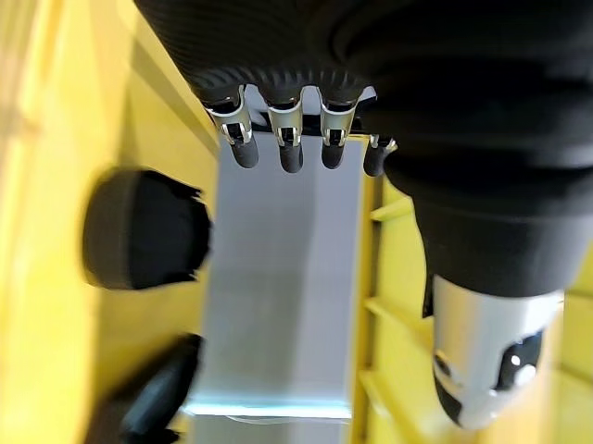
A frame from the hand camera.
> Ranking the point at x=198, y=78 and the point at x=26, y=107 by distance from the camera, which comes out farther?
the point at x=26, y=107
> Tell me which of the point at x=190, y=26 and the point at x=101, y=383 is more distant from the lens.
the point at x=101, y=383
> In this picture, how far from the camera is the point at x=27, y=193?
19.0 cm
> depth of the point at x=40, y=66
18.7 cm
> how far apart the point at x=26, y=107 and the point at x=40, y=66
3.1 cm
> I'm wondering how far the point at x=198, y=78 is from the point at x=101, y=383.
32.4 cm
